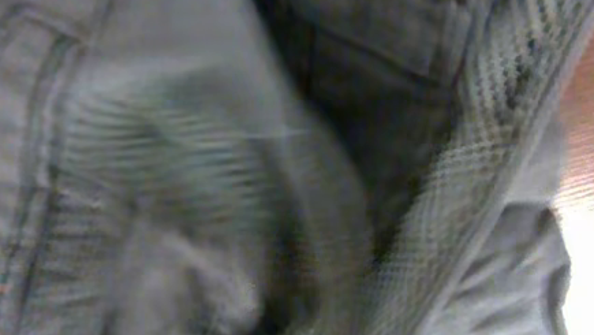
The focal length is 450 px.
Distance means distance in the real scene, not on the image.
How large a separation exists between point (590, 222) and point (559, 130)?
44 mm

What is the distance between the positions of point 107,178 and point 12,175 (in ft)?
0.119

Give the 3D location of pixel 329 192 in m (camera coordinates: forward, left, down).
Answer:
(0.162, -0.012, 0.009)

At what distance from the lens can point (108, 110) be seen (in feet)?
0.555

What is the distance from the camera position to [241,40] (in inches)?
6.34

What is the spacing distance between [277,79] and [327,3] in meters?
0.034

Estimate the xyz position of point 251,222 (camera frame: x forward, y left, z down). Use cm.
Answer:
(16.9, 1.7, 2.1)

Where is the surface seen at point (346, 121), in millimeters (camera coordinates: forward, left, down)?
(171, -19, -18)

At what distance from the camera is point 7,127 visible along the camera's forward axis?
175 millimetres

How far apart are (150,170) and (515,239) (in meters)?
0.147

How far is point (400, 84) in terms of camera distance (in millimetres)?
167

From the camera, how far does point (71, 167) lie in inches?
6.94

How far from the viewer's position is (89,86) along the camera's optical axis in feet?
0.553

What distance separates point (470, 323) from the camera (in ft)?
0.542

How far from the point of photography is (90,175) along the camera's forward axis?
177 mm

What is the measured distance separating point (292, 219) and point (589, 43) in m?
0.141

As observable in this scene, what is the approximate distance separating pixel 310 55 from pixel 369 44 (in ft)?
0.074

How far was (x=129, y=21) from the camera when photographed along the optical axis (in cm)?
16.5
